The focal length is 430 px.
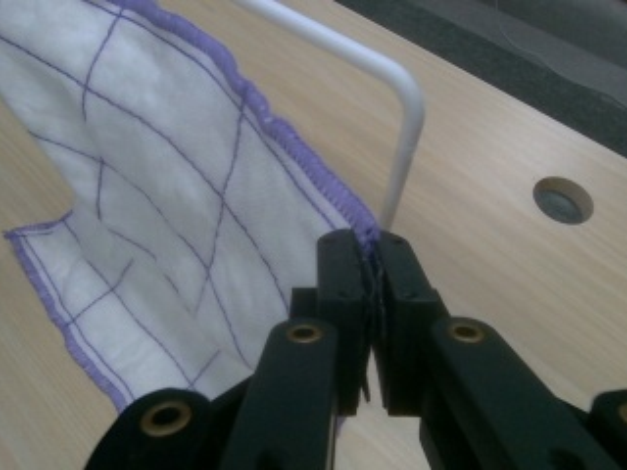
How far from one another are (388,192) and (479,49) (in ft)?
4.876

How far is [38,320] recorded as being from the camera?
29.6cm

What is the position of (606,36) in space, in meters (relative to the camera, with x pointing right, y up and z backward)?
(1.038, 0.705, -1.483)

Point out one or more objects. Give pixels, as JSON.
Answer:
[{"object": "cloth", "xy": [169, 185]}]

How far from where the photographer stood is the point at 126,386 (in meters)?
0.267

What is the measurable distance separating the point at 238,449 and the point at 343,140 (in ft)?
1.165

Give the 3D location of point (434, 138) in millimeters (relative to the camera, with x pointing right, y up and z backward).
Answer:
(110, 89, -388)

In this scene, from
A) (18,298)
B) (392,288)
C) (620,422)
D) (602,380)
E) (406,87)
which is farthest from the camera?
(18,298)

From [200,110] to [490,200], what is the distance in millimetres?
259

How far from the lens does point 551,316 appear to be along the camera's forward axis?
298mm

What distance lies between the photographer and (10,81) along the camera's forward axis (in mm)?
213

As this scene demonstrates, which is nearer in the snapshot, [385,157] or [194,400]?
[194,400]

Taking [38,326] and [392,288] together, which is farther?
[38,326]

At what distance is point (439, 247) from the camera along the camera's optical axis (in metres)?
0.327

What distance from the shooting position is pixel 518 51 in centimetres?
143.0

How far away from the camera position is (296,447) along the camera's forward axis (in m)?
0.049

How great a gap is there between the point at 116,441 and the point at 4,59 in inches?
8.95

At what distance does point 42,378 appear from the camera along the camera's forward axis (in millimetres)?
275
